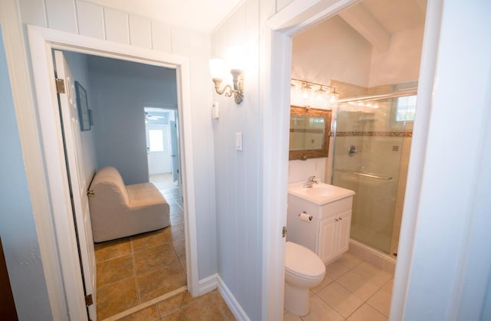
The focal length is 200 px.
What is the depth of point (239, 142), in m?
1.345
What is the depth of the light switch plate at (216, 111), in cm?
157.5
